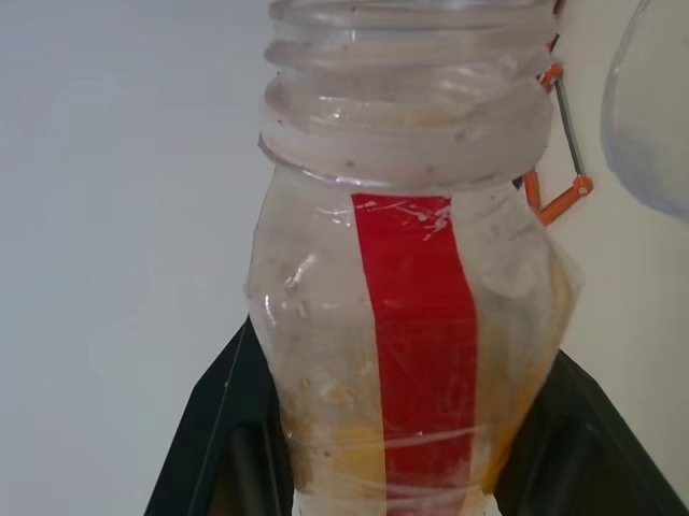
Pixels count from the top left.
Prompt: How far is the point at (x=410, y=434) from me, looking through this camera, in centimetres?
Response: The depth is 6.2 cm.

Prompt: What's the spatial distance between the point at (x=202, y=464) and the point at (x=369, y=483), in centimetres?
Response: Roughly 2.6 cm in a straight line.

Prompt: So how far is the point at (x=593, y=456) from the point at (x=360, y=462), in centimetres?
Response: approx 3.4 cm

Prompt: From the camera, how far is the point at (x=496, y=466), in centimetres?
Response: Around 6.8 cm.

